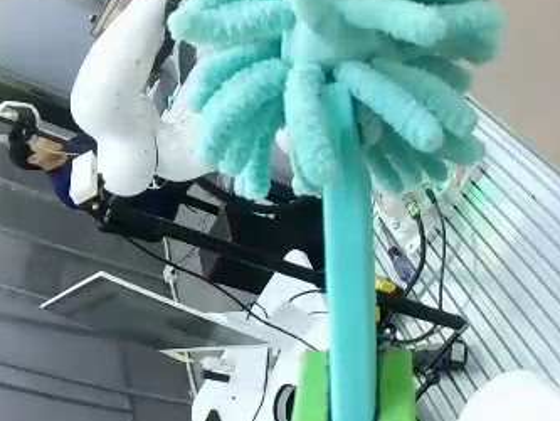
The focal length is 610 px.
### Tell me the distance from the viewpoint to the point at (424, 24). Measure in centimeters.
10.4 cm

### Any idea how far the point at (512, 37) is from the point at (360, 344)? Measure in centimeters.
89.9 cm

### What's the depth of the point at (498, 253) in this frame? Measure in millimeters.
901 mm

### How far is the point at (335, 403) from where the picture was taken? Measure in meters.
0.117 m

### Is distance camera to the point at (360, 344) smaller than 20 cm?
yes

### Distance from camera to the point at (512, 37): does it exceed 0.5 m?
yes

